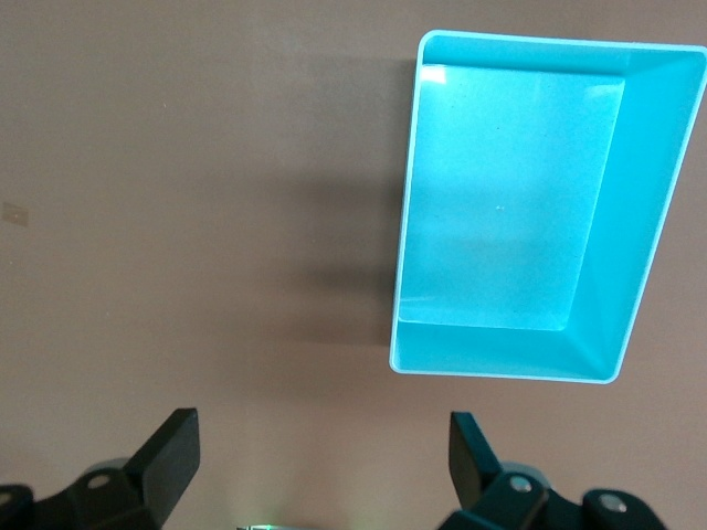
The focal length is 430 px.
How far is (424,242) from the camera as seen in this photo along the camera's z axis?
498 millimetres

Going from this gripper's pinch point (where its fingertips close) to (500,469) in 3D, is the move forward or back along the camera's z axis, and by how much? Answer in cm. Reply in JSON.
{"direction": "back", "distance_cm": 4.9}

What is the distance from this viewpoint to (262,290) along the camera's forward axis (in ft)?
1.71

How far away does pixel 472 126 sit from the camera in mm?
455

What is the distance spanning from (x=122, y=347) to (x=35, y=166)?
237mm

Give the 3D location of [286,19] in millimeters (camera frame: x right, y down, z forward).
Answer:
(-70, -249, 426)

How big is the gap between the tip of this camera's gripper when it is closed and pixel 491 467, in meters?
0.07

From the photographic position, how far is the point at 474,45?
362mm

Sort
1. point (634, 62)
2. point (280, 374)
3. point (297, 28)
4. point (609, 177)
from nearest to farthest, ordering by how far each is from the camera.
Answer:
point (634, 62), point (297, 28), point (609, 177), point (280, 374)

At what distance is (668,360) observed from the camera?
0.55 meters

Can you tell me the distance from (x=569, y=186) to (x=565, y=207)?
0.02m

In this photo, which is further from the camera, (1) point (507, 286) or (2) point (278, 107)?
(1) point (507, 286)

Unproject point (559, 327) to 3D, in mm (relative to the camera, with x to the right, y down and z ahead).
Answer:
(252, 75, 528)

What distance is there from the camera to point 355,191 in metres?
0.48

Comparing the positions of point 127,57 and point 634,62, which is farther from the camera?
point 127,57

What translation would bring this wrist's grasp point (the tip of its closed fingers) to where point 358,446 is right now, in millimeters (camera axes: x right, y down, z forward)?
(14, 193, 434)

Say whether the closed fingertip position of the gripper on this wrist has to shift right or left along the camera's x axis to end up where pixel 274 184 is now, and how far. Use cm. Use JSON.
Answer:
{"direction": "left", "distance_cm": 8.1}

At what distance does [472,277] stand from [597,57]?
25.2cm

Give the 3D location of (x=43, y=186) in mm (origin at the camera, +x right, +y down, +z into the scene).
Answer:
(-357, -92, 484)

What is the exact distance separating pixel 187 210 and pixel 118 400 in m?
0.29

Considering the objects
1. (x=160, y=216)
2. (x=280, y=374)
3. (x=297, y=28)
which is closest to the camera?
(x=297, y=28)

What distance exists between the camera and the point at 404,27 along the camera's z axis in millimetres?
427

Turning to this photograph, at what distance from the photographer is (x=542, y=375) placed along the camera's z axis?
17.39 inches

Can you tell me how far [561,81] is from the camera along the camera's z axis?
1.440ft

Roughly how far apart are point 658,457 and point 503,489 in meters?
0.67

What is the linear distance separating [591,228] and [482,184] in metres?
0.14

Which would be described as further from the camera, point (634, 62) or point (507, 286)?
point (507, 286)
